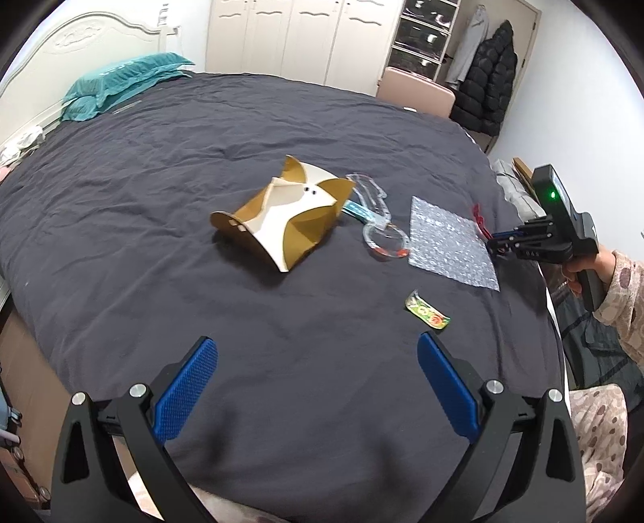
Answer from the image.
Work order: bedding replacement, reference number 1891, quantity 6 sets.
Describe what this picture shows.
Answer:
A bedroom with a dark grey bed holding a few small items, including bubble wrap and a gold and white paper object, with black gripper jaws with blue pads in front and a person's hand holding a black device at the right.
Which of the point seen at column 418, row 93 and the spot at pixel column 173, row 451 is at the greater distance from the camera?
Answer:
That would be the point seen at column 418, row 93.
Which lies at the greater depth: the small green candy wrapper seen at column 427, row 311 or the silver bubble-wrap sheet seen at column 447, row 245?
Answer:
The silver bubble-wrap sheet is deeper.
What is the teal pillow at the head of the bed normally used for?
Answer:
It is used to support the head while resting or sleeping.
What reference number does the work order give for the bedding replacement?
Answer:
Reference number 1891
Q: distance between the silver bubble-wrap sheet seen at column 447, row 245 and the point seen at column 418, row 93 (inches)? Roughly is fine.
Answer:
About 49in apart.
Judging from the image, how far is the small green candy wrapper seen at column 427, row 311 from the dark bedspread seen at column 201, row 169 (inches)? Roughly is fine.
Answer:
Best guess: 14in.
